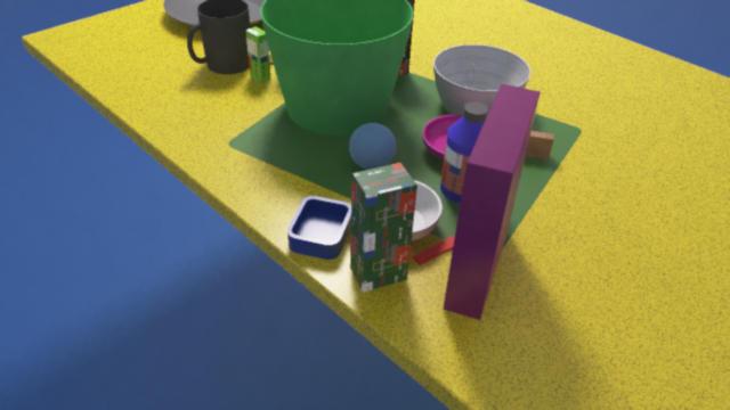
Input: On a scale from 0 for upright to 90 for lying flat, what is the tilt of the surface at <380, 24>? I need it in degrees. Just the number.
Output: 10
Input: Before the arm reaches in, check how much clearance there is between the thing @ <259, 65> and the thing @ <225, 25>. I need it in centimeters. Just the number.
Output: 2.1
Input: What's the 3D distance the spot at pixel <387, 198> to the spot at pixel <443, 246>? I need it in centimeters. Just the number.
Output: 16.8
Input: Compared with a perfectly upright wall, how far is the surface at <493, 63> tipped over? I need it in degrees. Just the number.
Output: 15
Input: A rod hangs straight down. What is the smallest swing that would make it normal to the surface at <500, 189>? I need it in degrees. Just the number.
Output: 90
